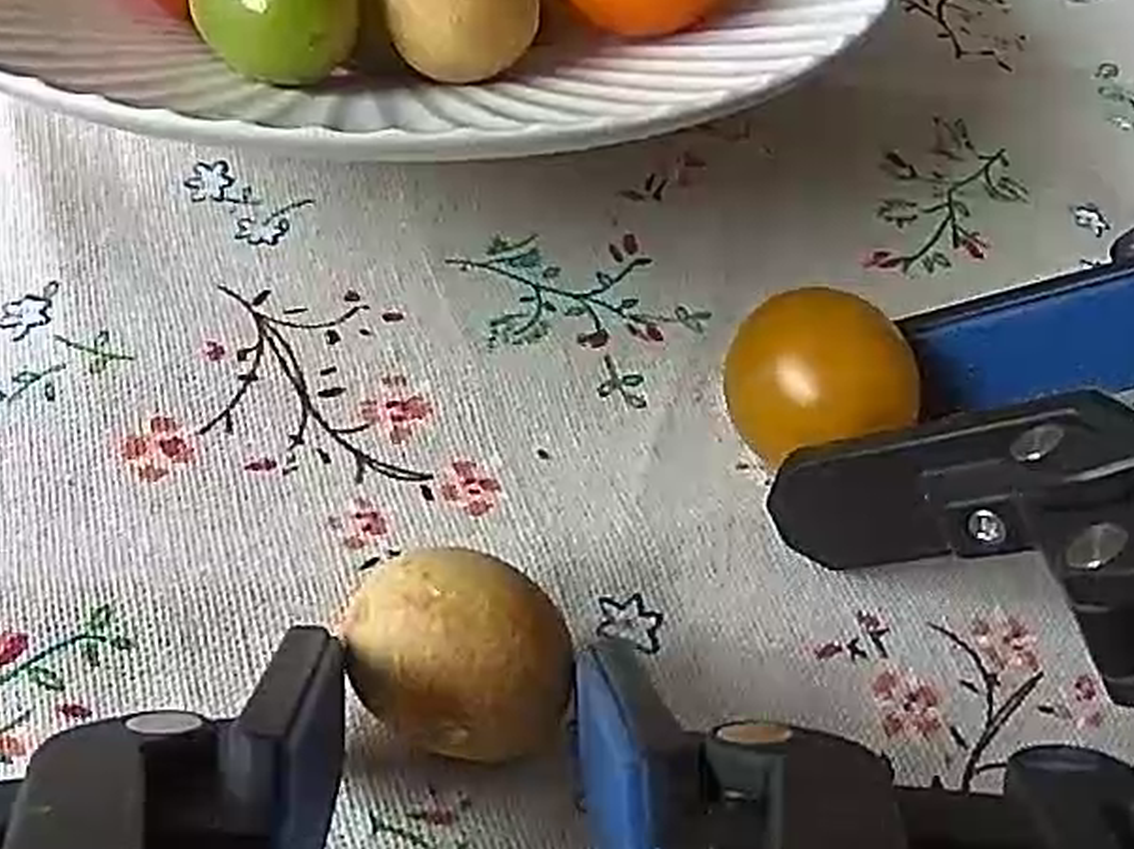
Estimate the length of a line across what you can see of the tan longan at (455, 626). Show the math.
True span ≈ 2.4 cm
Edges: (455, 548), (455, 763)
Span in pixels = 763 - 548 = 215 px
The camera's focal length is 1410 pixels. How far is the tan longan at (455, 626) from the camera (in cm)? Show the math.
Depth = focal length * true span / span in pixels = 1410 * 2.4 / 215 = 15.7 cm
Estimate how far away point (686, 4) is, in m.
0.233
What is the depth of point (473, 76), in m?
0.230
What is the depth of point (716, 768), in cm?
10.7
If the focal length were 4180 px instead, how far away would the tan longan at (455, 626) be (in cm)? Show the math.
Depth = focal length * true span / span in pixels = 4180 * 2.4 / 215 = 46.7 cm
